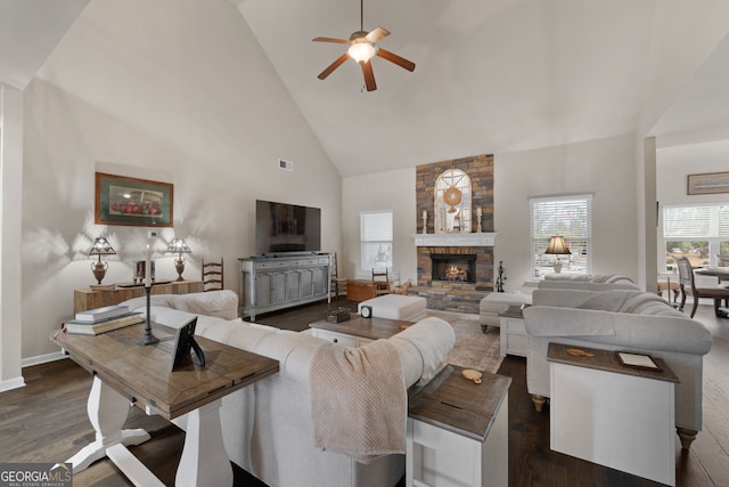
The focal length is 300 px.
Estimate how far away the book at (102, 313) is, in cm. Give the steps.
Edges: (75, 320), (129, 308)
Physical size ≈ 35.1 cm
Size in the image = √((129 - 75)² + (320 - 308)²) = 55 px
Distance = focal length × physical size / size in the image = 300 × 35.1 / 55 = 191.5 cm
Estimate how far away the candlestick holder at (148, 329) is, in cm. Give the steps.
Edges: (152, 286), (146, 345)
Physical size ≈ 31.6 cm
Size in the image = √((152 - 146)² + (345 - 286)²) = 59 px
Distance = focal length × physical size / size in the image = 300 × 31.6 / 59 = 160.7 cm
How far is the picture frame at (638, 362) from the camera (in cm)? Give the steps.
Edges: (618, 359), (659, 366)
Physical size ≈ 23.5 cm
Size in the image = √((659 - 618)² + (366 - 359)²) = 42 px
Distance = focal length × physical size / size in the image = 300 × 23.5 / 42 = 167.9 cm
